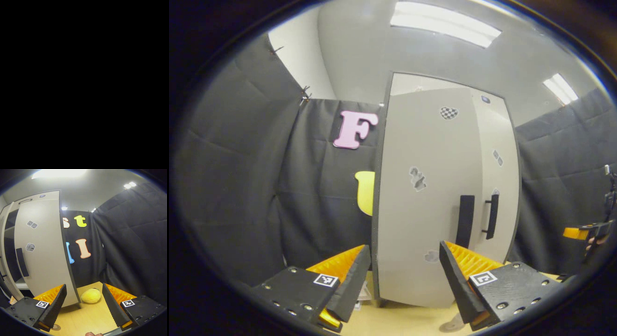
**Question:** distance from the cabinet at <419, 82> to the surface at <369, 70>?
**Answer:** ~2.019 m

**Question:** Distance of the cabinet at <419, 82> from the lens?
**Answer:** ~0.471 m

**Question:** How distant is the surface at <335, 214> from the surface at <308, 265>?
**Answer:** ~0.463 m

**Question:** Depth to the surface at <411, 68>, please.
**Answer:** ~1.751 m

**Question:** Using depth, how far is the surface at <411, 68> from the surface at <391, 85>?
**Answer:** ~1.881 m

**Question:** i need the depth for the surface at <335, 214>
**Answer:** ~0.832 m

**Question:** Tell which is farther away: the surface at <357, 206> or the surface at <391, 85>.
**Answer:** The surface at <357, 206>

